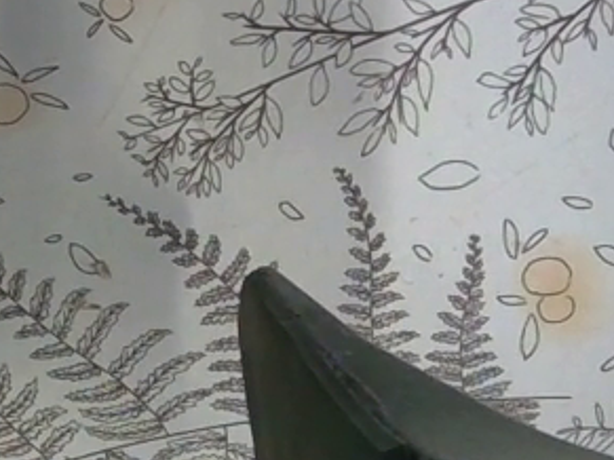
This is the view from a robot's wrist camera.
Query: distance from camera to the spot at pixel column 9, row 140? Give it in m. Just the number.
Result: 0.164
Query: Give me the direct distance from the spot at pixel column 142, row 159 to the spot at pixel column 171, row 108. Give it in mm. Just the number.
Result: 11
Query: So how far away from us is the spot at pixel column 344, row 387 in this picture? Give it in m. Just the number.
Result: 0.097
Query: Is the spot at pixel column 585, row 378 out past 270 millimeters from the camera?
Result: No.
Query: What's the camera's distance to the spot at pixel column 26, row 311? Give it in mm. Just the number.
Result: 173
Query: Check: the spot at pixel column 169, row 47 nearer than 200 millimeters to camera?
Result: Yes.
